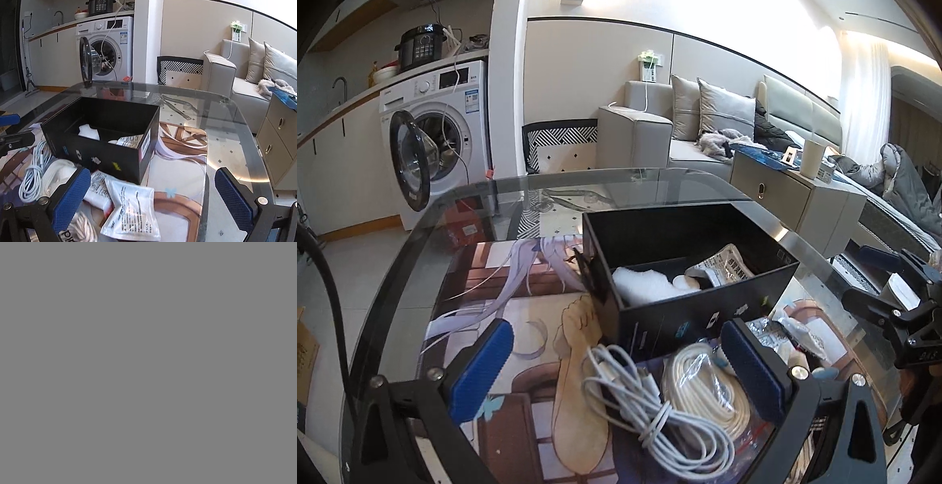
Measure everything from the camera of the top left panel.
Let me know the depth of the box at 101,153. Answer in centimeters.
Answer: Its depth is about 19 cm.
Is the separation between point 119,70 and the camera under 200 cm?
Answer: yep
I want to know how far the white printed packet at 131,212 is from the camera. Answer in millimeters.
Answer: Roughly 151 mm from the viewpoint.
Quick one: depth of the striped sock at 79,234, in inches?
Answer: The depth is 5 in.
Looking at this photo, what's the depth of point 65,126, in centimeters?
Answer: I'd estimate 27 cm.
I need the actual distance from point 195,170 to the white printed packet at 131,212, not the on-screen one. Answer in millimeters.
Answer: Roughly 129 mm.
